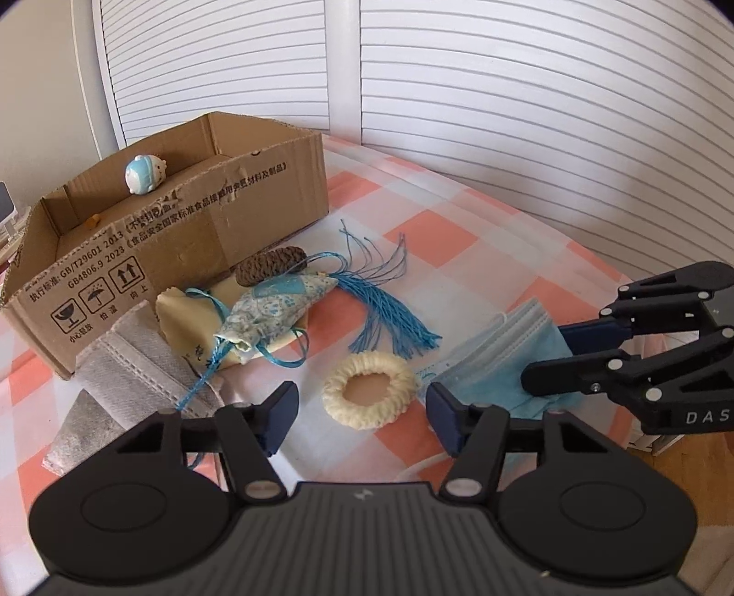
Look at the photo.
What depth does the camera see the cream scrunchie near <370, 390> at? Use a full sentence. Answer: In camera coordinates, the cream scrunchie near <370, 390> has a depth of 16.7cm.
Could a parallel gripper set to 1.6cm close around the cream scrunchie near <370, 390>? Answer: no
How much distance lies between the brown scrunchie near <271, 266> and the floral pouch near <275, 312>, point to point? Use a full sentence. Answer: Between the brown scrunchie near <271, 266> and the floral pouch near <275, 312>, the distance is 3.9cm.
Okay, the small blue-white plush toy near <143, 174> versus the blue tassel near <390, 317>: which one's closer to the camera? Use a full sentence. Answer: Of the blue tassel near <390, 317> and the small blue-white plush toy near <143, 174>, the one nearer the lens is the blue tassel.
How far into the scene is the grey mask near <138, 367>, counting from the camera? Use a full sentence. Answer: In this image, the depth of the grey mask near <138, 367> is roughly 14.3cm.
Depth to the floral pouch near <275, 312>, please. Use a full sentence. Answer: From the lens, the floral pouch near <275, 312> is about 17.4cm away.
